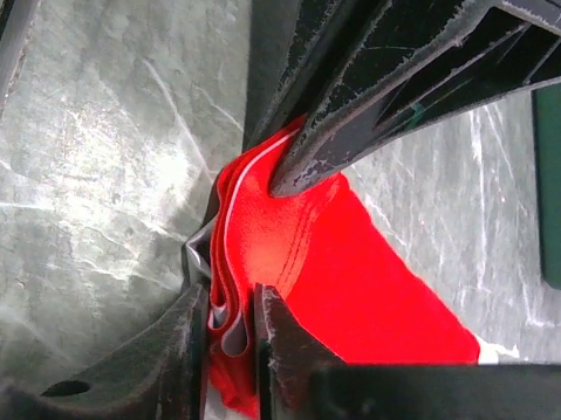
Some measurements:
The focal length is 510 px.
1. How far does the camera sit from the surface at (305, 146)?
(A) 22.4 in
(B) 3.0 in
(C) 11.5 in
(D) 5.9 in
(D)
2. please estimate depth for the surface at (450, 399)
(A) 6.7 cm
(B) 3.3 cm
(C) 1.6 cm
(B)
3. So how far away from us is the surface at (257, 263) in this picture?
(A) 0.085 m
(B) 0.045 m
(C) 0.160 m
(C)
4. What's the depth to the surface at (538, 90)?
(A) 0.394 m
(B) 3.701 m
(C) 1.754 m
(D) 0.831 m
(A)
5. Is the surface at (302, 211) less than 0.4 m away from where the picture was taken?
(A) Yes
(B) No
(A)
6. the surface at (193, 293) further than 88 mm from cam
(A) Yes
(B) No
(A)
